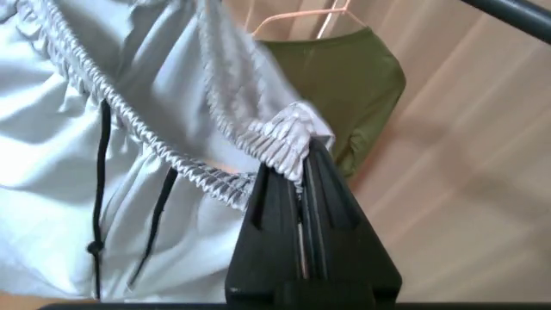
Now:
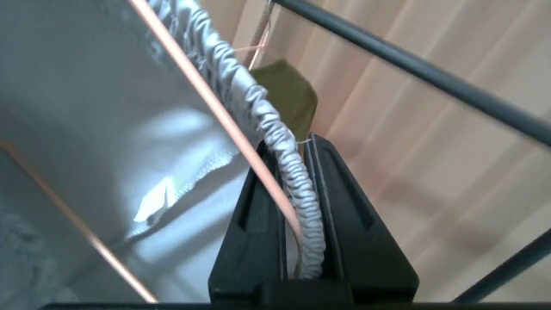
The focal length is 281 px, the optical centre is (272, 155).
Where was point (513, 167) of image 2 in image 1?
out of view
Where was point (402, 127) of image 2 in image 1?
[506, 112]
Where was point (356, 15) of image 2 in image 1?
out of view
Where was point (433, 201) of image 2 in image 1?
[532, 204]
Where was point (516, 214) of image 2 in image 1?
out of view
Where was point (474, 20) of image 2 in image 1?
out of view
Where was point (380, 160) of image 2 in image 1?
[468, 150]
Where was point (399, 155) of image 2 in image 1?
[494, 146]
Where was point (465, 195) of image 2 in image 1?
out of view
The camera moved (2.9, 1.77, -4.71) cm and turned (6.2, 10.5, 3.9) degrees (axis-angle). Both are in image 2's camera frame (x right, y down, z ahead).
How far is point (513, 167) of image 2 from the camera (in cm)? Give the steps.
In image 1: out of view, so can't triangulate
Estimated depth ≈ 55.4 cm
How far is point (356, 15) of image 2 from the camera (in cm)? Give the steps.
In image 1: out of view, so can't triangulate
Estimated depth ≈ 53.6 cm
